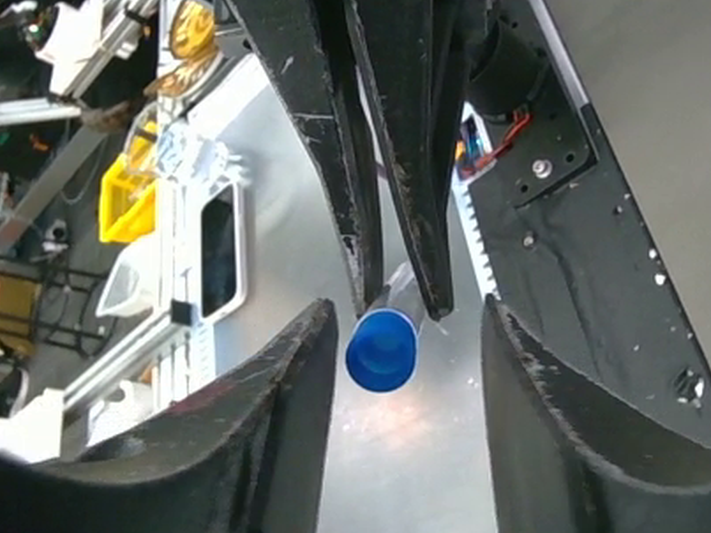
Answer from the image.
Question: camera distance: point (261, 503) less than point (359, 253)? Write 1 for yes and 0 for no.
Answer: 1

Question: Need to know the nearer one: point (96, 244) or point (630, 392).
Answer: Point (630, 392).

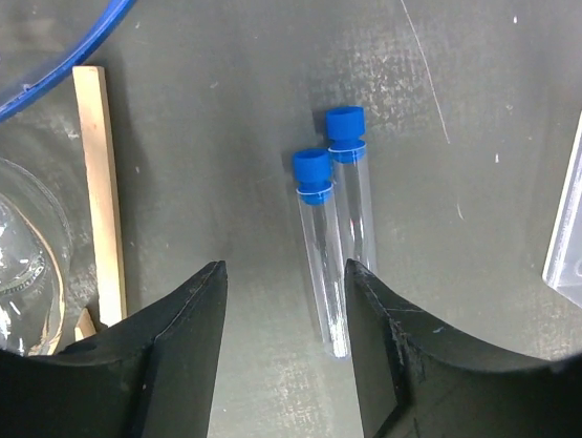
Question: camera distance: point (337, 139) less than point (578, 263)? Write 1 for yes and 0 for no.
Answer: 1

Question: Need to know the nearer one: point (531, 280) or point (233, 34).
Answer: Point (233, 34).

